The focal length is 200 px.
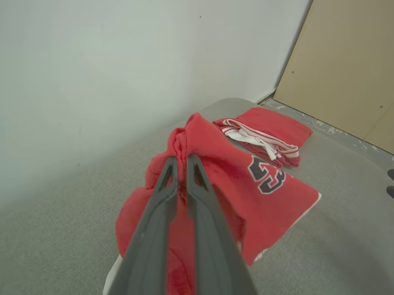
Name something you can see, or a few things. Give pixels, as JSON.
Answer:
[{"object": "soft red garment", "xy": [232, 175]}]

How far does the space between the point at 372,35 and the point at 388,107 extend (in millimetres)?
369

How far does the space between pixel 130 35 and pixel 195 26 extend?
9.10 inches

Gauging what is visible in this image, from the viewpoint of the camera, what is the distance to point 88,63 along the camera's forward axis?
384 millimetres

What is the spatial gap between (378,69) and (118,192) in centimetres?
130.9

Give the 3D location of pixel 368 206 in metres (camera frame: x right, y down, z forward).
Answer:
(0.351, 0.123, 0.418)

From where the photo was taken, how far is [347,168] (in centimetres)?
51.0

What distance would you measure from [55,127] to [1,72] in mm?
130

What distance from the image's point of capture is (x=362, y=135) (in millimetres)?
1198

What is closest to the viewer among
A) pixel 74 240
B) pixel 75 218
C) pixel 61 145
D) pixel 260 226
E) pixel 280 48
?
pixel 260 226

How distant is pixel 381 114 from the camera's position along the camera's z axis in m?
1.10

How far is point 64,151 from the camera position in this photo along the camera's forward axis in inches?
16.49

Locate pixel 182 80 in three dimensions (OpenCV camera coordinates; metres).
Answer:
(-0.049, -0.215, 0.640)

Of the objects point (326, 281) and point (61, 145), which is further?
point (61, 145)

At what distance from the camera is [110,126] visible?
491 mm

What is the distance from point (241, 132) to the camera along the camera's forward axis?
512 millimetres

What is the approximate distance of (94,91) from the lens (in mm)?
421

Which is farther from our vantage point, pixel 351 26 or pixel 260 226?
pixel 351 26
